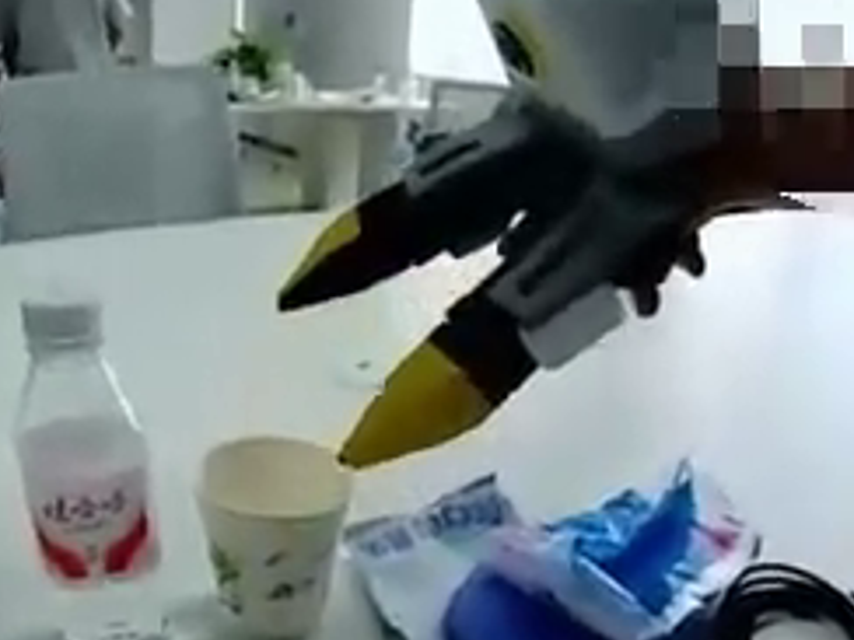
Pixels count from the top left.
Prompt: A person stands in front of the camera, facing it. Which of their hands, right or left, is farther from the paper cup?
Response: left

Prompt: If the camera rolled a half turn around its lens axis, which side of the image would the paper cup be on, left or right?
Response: right

